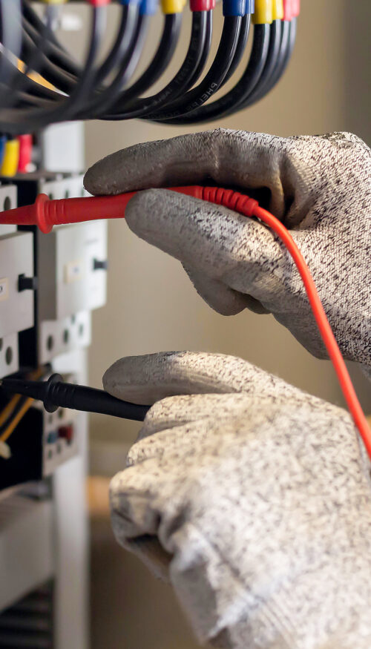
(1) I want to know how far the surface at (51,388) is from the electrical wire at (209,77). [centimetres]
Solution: 16.2 centimetres or so.
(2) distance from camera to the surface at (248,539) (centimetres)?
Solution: The depth is 33.7 centimetres.
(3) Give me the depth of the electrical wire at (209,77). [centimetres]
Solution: The electrical wire at (209,77) sits about 43.7 centimetres away.
